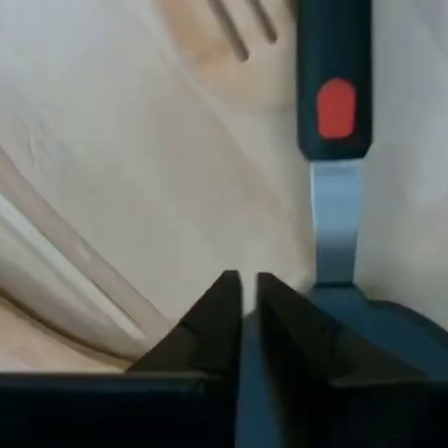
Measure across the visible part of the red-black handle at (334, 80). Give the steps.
Actual size ≈ 2.6 cm
Edges: (298, 80), (371, 80)
Size in the image = 371 - 298 = 73 px
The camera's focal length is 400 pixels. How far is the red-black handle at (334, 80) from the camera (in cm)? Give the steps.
Depth = focal length · actual size / size in the image = 400 · 2.6 / 73 = 14.2 cm
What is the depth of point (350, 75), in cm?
13.9
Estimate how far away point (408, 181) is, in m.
0.179
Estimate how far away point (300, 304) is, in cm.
8.5
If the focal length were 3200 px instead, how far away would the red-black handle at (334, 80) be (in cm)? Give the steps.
Depth = focal length · actual size / size in the image = 3200 · 2.6 / 73 = 114.0 cm
